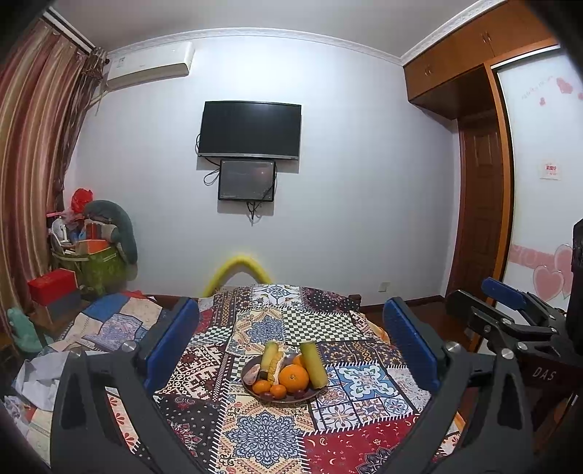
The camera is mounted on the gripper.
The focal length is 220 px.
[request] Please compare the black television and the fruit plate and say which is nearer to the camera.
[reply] The fruit plate, it seems.
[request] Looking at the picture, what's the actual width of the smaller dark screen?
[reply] It's about 0.40 m across.
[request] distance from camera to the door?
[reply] Estimated at 1.58 m.
